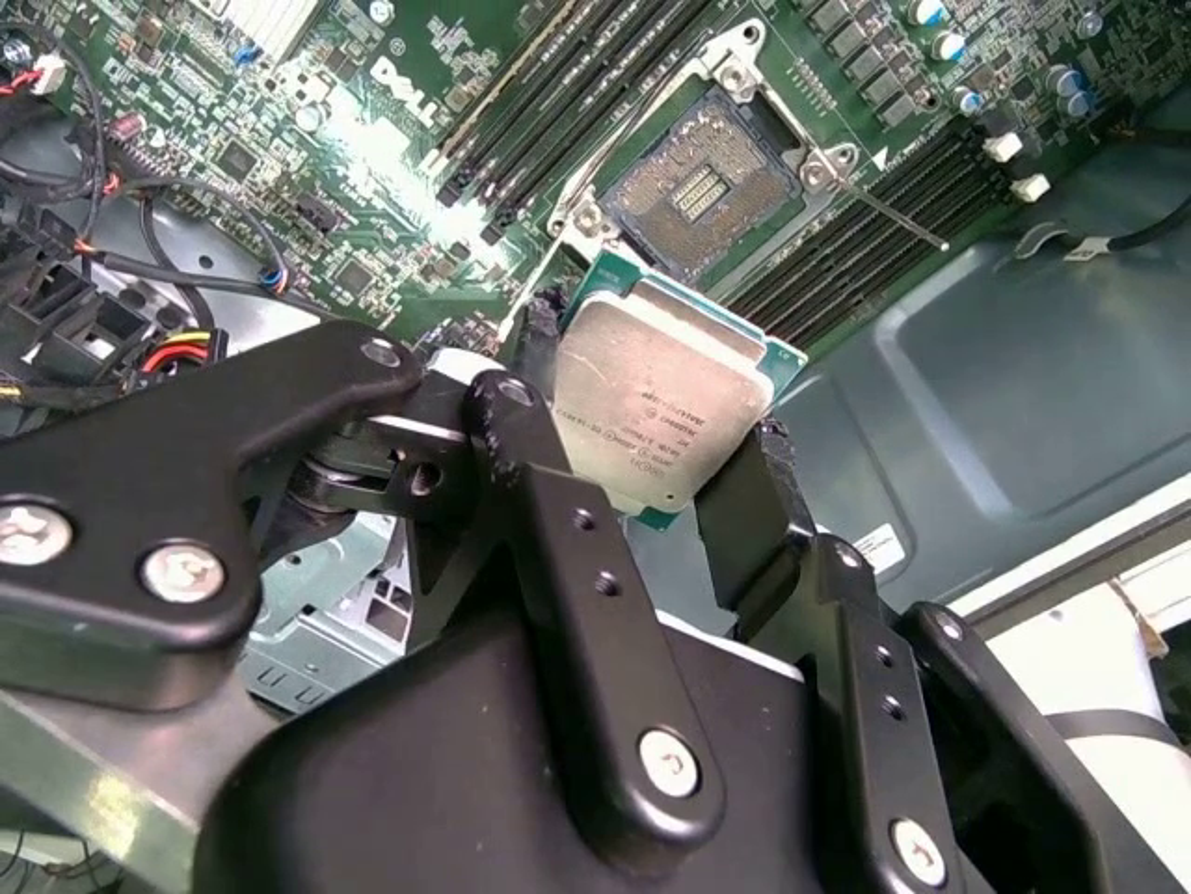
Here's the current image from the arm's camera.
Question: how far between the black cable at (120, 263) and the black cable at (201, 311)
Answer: The vector from the black cable at (120, 263) to the black cable at (201, 311) has a length of 0.032 m.

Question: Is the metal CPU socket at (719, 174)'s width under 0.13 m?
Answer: Yep

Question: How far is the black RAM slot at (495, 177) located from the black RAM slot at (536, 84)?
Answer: From the black RAM slot at (495, 177) to the black RAM slot at (536, 84) it is 0.035 m.

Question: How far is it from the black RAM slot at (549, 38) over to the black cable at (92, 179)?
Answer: Straight-line distance, the black RAM slot at (549, 38) to the black cable at (92, 179): 0.175 m.

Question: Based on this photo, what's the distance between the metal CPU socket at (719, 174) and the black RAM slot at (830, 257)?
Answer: A string stretched from the metal CPU socket at (719, 174) to the black RAM slot at (830, 257) would measure 0.056 m.

